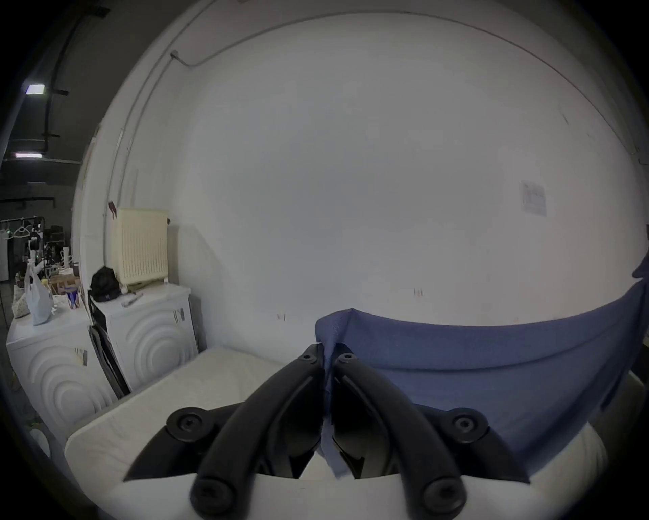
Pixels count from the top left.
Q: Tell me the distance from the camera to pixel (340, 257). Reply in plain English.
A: The photo places pixel (340, 257) at a depth of 84.5 cm.
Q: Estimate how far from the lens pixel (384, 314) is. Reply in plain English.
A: The depth of pixel (384, 314) is 81.7 cm.
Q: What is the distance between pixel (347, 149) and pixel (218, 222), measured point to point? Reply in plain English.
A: Going straight from pixel (347, 149) to pixel (218, 222) covers 81.3 cm.
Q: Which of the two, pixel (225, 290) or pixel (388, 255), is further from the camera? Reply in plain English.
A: Given pixel (225, 290) and pixel (388, 255), the farther one from the lens is pixel (225, 290).
